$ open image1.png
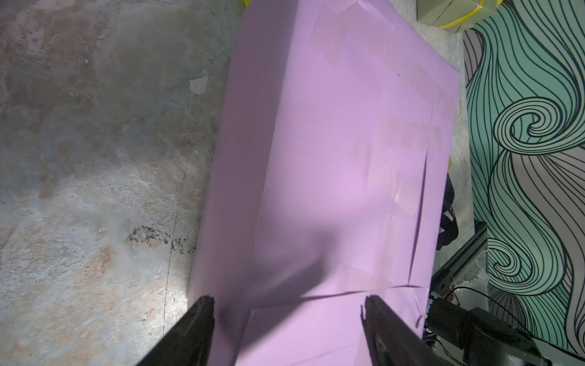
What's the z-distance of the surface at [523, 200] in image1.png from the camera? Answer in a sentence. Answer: It's about 49.2cm away.
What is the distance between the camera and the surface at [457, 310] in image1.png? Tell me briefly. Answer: 36.9cm or so.
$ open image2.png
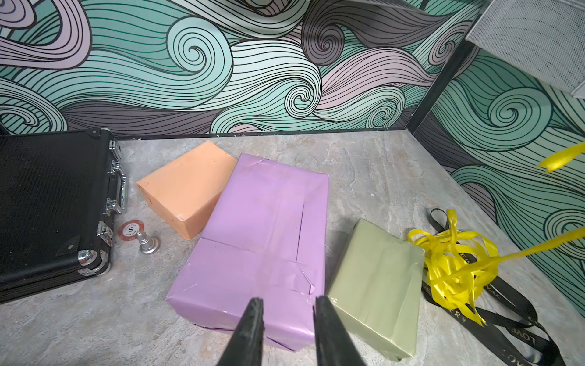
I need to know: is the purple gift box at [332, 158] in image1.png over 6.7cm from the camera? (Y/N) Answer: Y
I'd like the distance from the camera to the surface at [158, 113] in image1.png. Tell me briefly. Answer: Roughly 18.1cm.
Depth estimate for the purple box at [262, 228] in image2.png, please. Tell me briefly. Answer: Approximately 28.0cm.
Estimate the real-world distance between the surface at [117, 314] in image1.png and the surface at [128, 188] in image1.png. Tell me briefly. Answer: 10.1cm
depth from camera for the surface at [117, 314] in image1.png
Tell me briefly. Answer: 17.5cm.
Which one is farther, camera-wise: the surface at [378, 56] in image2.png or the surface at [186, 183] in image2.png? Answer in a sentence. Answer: It would be the surface at [378, 56] in image2.png.
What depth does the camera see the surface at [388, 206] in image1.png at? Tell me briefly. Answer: Around 12.9cm.
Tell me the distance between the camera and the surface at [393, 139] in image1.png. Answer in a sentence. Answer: It's about 12.7cm away.
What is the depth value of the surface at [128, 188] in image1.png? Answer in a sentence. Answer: That's 17.4cm.
